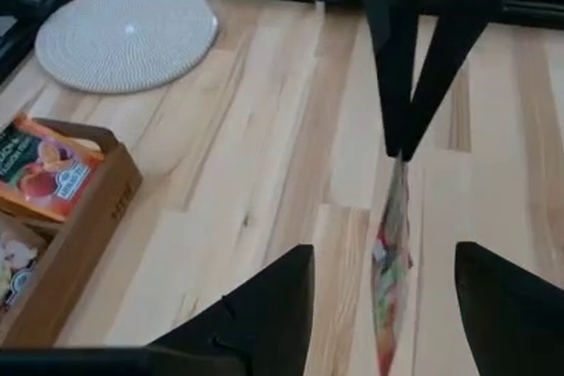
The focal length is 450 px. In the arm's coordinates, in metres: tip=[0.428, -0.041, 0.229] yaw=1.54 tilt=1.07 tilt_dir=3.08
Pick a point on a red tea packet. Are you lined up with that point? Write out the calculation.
Red tea packet: pixel (391, 258)
Where the gripper would land if lowered vertically: (374, 325)
Error right in the picture: about 0.006 m
Error up in the picture: about 0.016 m
Picture right, in the arm's axes = (cos(yaw), sin(yaw)) = (cos(1.54), sin(1.54)) = (0.031, 1.000)
Picture up, in the arm's axes = (-sin(yaw), cos(yaw)) = (-1.000, 0.031)
Move = error right * picture right + error up * picture up = 0.006 * (0.031, 1.000) + 0.016 * (-1.000, 0.031) = (-0.016, 0.006) m
Goal = tip + move = (0.428, -0.041) + (-0.016, 0.006) = (0.412, -0.035) m
Distance to move = sqrt((-0.016)^2 + 0.006^2) = 0.017 m
Lined up (within 0.02 m)? 0.017 < 0.02, so yes
